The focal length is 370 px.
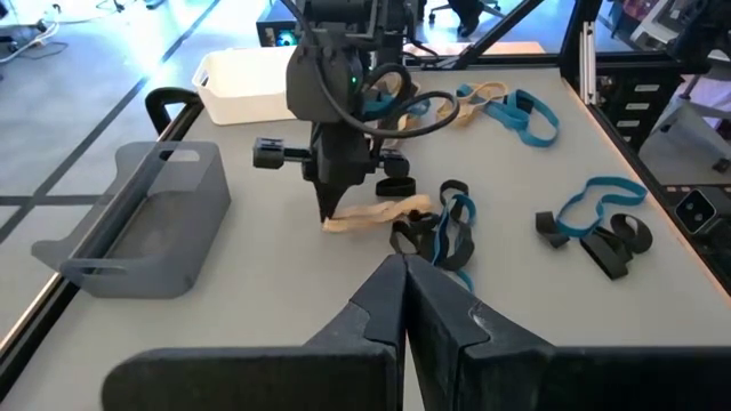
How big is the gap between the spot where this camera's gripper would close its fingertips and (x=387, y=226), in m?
0.358

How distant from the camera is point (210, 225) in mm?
453

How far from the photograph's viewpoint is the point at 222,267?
432 millimetres

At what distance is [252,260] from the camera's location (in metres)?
0.438

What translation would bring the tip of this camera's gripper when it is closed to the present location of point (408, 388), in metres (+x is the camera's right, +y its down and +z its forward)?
(0.025, 0.140, 0.216)

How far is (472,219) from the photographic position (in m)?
0.463

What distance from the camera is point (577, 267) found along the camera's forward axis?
412mm

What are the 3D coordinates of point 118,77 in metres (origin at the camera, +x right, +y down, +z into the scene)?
(-1.901, -1.004, 2.777)

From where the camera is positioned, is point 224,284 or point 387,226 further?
point 387,226

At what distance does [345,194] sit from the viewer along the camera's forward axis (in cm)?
51.2

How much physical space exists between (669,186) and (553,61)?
1.135 metres

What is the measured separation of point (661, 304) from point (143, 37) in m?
4.146

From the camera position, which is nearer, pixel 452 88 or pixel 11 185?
pixel 452 88

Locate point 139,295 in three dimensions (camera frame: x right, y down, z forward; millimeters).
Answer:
(-249, 93, 399)

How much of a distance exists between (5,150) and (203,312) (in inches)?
104.40

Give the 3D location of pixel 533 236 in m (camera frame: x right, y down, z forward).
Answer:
(0.200, 0.033, 0.446)

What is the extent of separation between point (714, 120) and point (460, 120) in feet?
5.448

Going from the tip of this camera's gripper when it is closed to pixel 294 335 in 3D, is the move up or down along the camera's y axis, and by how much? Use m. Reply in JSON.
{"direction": "down", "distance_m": 0.107}

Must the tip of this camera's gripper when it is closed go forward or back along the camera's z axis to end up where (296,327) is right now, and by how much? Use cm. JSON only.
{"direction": "forward", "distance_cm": 26.6}

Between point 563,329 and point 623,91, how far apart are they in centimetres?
57.9

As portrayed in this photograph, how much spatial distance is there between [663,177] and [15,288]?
8.699 ft

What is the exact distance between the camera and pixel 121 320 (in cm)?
38.8

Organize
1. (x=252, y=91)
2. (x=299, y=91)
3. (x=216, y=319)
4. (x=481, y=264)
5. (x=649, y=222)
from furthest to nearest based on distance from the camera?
(x=252, y=91), (x=649, y=222), (x=481, y=264), (x=216, y=319), (x=299, y=91)

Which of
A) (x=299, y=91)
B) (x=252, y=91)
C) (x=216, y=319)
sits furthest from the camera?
(x=252, y=91)

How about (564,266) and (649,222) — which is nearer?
(564,266)

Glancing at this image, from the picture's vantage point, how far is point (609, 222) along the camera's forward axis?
1.494 feet

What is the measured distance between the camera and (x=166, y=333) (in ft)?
1.231
